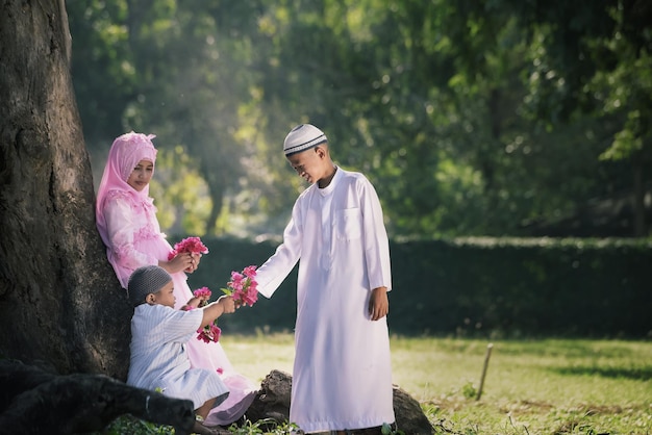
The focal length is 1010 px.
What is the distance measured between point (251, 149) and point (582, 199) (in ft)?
51.8

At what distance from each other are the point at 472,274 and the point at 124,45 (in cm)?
1643

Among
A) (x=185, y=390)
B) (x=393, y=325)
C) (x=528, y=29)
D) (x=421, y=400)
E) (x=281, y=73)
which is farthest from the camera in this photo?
(x=281, y=73)

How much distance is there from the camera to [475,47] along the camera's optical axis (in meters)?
18.7

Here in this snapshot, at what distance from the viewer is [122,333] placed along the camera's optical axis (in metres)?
6.98

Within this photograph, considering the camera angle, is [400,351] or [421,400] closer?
[421,400]

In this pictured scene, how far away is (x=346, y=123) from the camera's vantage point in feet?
110

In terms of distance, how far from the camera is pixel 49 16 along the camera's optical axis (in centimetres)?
703

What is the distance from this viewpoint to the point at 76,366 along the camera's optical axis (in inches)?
268

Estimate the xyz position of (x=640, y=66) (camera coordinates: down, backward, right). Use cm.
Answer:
(-291, -1947, 603)

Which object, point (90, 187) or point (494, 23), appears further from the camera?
point (494, 23)

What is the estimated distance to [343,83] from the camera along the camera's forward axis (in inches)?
1319

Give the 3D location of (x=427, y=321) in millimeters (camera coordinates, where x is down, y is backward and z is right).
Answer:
(2234, -21844, 2189)

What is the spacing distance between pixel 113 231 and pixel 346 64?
26476mm

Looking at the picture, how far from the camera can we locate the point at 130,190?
7223 mm

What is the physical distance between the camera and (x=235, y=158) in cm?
4038

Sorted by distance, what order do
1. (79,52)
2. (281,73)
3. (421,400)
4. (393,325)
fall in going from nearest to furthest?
(421,400) < (393,325) < (79,52) < (281,73)

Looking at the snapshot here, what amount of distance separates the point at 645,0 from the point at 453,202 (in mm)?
19824

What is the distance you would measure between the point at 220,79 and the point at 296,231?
105 ft

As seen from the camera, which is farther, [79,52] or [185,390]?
[79,52]

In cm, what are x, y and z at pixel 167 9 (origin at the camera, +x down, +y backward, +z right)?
(-762, -3716, -582)

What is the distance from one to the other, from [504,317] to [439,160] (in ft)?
49.5

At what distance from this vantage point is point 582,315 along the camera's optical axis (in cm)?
2142
